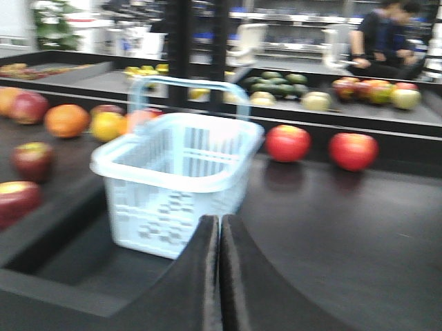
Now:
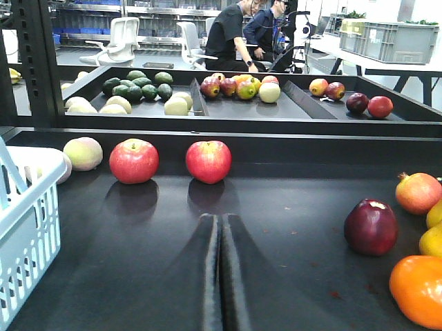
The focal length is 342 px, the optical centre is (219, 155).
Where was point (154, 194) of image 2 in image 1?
[300, 172]
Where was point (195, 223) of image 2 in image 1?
[340, 198]
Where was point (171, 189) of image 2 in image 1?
[315, 171]
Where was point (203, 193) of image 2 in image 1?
[344, 178]
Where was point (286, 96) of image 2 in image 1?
[420, 103]
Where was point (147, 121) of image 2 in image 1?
[291, 113]
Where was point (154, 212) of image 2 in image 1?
[303, 185]
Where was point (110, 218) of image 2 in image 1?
[269, 184]
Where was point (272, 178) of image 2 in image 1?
[411, 175]
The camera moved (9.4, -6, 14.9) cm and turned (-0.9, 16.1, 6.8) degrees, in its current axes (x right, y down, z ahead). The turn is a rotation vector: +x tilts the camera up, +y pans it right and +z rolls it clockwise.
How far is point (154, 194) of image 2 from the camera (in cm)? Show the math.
Same point in image 1: (300, 172)
Lens distortion: small
Corrected for the turn = (300, 172) rotated by (0.9, -16.1, -6.8) degrees = (204, 162)
Parallax in x = 204 - 154 = 50 px
Pixels from centre = 204 - 219 = -15 px
Depth = (focal length * move right - pixels from centre * move ahead) / parallax = (342 * 9.4 - (-15) * 14.9) / 50 = (3214.8 - (-223.5)) / 50 = 3438.3 / 50 = 68.8 cm
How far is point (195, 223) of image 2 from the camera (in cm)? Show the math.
Same point in image 1: (340, 198)
Lens distortion: small
Corrected for the turn = (340, 198) rotated by (0.9, -16.1, -6.8) degrees = (243, 182)
Parallax in x = 243 - 195 = 48 px
Pixels from centre = 243 - 219 = 24 px
Depth = (focal length * move right - pixels from centre * move ahead) / parallax = (342 * 9.4 - 24 * 14.9) / 48 = (3214.8 - 357.6) / 48 = 2857.2 / 48 = 59.5 cm
